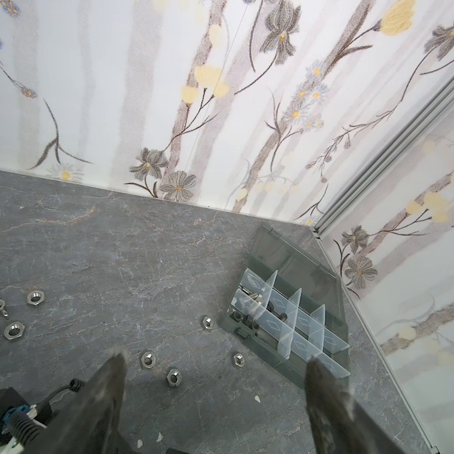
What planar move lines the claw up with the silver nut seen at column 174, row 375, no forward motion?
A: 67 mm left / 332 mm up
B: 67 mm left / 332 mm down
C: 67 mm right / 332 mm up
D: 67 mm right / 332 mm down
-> B
